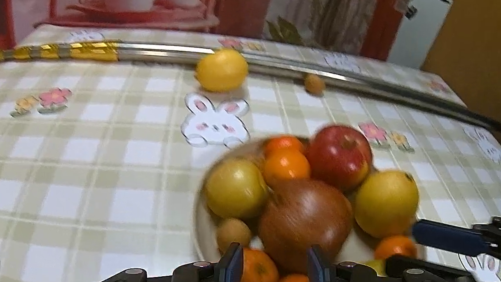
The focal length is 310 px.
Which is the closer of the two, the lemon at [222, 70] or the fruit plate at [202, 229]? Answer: fruit plate
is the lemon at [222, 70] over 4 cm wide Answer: yes
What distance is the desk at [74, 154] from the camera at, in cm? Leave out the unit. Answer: 23
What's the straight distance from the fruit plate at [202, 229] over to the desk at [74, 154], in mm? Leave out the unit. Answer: 146
